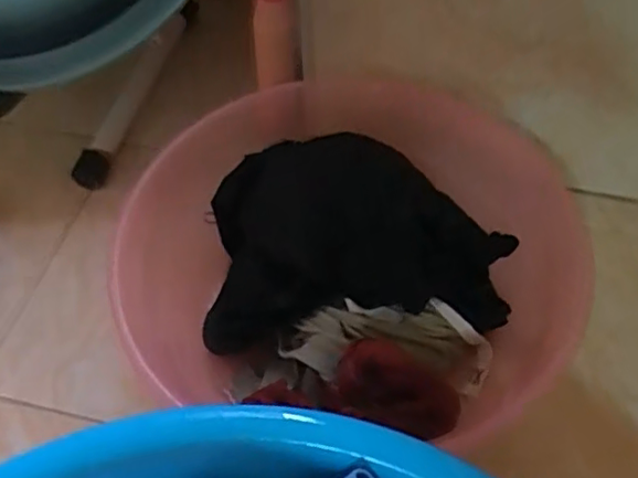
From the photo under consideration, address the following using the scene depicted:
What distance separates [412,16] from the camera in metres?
0.593

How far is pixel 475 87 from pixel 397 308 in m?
0.228

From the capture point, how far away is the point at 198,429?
14.82 inches

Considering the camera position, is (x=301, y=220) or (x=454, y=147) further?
(x=454, y=147)

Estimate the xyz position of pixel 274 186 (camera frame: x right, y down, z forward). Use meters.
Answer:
(-0.039, -0.046, 0.588)

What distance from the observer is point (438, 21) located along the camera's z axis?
1.947 ft

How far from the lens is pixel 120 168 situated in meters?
0.747

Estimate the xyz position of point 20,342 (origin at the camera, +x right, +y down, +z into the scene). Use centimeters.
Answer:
(-27.0, 9.4, 61.1)

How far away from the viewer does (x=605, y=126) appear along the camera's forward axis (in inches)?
25.12

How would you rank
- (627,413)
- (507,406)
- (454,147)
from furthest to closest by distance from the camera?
(454,147) → (627,413) → (507,406)

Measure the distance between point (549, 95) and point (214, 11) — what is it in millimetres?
516

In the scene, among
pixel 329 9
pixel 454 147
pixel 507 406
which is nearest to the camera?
pixel 507 406

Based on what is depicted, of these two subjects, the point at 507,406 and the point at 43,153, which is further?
the point at 43,153

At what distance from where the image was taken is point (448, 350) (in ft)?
1.793

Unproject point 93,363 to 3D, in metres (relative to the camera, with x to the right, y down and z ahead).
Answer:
(-0.197, 0.109, 0.588)

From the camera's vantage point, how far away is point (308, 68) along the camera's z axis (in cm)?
63.6

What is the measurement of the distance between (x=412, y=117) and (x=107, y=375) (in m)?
0.362

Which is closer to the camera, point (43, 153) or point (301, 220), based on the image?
point (301, 220)

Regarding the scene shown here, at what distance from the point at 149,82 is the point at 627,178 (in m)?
0.579

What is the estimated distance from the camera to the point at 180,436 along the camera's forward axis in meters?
0.375

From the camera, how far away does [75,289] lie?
2.115 ft

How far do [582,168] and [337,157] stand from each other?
257mm

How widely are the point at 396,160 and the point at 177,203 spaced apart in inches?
7.86
